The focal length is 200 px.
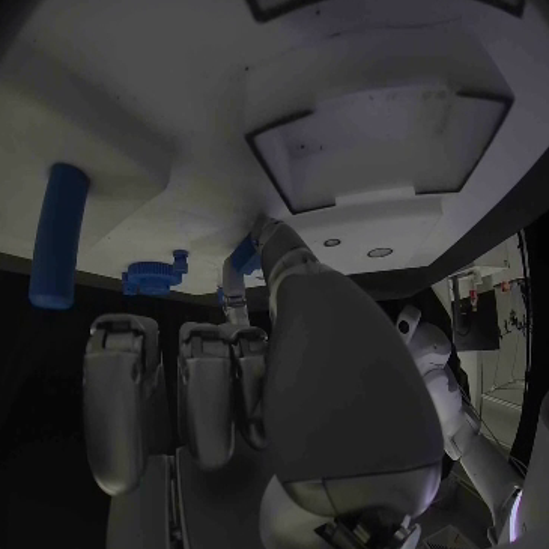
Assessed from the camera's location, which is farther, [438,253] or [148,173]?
[438,253]

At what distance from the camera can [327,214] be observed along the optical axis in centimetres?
12.1

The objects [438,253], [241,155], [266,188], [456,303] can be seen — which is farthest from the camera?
[456,303]

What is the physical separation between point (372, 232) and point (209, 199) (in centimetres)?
10.4

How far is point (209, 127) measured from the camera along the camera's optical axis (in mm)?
65

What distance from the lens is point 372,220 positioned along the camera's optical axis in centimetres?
11.4

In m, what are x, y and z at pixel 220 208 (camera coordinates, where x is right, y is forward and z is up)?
(-0.032, 0.115, 0.031)

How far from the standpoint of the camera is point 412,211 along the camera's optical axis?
10.2 centimetres

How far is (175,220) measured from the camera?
12.1 centimetres

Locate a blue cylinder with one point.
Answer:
[56,236]

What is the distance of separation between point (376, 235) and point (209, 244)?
0.127 metres

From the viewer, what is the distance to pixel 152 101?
50 mm

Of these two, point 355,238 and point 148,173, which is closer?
point 148,173

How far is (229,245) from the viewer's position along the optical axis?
0.536 ft

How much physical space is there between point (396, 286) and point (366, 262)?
253 millimetres

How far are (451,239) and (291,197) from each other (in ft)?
0.557

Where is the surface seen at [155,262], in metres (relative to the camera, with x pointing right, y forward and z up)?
(-0.120, 0.184, 0.012)

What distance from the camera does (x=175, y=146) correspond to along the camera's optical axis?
6.9 cm
